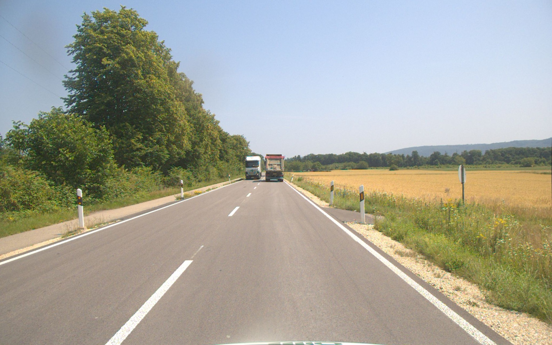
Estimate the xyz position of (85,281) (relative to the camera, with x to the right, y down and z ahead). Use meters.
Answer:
(-2.82, 1.53, 6.70)

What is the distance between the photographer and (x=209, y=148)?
6958 cm

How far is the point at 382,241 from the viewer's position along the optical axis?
424 inches

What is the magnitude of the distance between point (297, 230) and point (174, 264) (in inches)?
190

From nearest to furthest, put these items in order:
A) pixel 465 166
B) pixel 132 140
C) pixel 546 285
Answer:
pixel 546 285
pixel 465 166
pixel 132 140

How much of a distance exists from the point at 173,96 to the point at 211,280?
4322 cm

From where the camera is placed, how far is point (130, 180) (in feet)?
104

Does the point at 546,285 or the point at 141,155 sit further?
the point at 141,155

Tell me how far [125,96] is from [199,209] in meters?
26.2

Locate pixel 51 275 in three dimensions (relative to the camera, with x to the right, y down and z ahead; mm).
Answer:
(-3492, 1542, 7073)

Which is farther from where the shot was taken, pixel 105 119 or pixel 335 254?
pixel 105 119

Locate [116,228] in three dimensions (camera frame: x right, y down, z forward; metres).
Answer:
(-4.66, 1.60, 13.17)

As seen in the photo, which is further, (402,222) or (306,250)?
(402,222)

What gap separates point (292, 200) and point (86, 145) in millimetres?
11635

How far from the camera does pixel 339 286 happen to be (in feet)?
20.2

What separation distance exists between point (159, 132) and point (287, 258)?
40017 mm

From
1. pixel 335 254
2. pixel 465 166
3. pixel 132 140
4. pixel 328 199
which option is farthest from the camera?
pixel 132 140

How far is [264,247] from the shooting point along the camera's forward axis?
9.17m

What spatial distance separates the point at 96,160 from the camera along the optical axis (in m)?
25.0

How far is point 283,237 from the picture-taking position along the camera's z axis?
420 inches

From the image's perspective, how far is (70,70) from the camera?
42.5 metres

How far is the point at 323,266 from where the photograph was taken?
7.50 meters

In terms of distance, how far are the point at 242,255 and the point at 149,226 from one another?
6014mm
